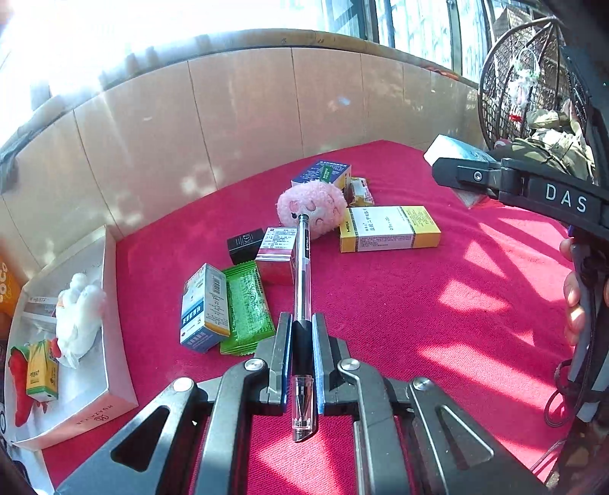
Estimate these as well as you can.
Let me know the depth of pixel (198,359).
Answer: roughly 0.169 meters
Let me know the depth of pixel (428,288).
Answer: roughly 0.198 meters
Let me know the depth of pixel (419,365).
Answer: roughly 0.147 meters
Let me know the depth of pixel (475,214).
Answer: roughly 0.273 meters
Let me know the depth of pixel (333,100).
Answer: roughly 0.422 meters
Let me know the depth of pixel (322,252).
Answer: roughly 0.249 meters
